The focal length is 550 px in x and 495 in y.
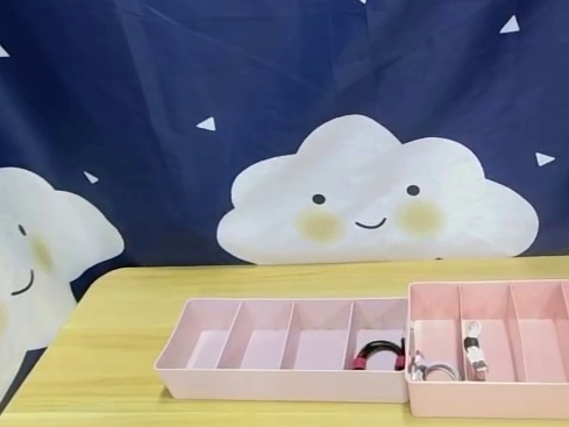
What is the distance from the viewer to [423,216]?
2.490ft

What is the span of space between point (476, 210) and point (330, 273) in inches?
9.30

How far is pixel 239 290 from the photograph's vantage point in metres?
0.786

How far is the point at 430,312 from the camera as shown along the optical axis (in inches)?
27.03

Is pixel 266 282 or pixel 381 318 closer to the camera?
pixel 381 318

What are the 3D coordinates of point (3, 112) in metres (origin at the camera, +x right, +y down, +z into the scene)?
(-0.355, -0.145, 0.776)

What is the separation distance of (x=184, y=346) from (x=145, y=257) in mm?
227

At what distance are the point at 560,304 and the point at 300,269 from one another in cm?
37.7

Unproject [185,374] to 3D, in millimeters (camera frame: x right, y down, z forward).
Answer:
(-113, 209, 676)

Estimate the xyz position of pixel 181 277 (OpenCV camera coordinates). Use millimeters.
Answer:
(-152, 107, 872)

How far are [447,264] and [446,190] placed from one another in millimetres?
140

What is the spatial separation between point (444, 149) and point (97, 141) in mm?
465

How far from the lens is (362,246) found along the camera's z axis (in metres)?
0.804

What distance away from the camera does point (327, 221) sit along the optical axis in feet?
2.570

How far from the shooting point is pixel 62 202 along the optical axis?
2.916 ft

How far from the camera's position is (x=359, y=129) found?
27.30 inches

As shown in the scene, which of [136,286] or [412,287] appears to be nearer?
[412,287]

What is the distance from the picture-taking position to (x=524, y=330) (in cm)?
65.3

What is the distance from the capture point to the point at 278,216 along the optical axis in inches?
31.11

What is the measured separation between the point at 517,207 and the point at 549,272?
0.130m
